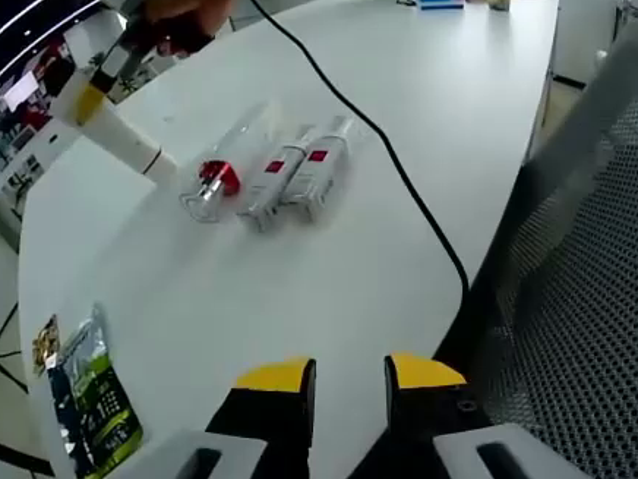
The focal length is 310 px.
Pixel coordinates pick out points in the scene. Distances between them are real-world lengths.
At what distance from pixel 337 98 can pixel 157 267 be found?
30.1cm

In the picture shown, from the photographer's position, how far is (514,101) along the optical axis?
28.8 centimetres

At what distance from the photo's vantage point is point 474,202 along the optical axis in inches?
8.58

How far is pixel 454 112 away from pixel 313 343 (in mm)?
282

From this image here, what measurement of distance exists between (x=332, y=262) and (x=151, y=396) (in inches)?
6.91

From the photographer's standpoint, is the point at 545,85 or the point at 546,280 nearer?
the point at 546,280

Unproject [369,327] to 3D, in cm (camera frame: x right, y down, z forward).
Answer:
(3.0, 5.5, 18.4)

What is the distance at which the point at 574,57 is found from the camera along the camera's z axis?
1330mm

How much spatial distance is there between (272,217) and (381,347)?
14.3 centimetres

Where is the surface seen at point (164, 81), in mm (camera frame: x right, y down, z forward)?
(-505, -487, 802)

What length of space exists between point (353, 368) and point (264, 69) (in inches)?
22.78

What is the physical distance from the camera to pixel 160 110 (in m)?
0.590

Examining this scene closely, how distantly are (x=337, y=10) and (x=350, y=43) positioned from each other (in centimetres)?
48.3

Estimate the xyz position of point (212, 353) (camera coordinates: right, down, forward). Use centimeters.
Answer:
(-7.6, 8.1, 20.0)

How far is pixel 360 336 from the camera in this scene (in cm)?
18.2

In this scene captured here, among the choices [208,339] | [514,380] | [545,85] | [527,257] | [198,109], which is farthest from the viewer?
[198,109]

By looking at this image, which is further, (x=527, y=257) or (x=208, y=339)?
(x=208, y=339)

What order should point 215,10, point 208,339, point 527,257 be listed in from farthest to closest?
1. point 215,10
2. point 208,339
3. point 527,257

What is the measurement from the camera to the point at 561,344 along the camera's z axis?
0.117 metres

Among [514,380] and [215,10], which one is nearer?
[514,380]

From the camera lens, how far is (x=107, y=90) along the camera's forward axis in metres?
0.241

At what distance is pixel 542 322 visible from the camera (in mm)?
139

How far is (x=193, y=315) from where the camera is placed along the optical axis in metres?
0.224
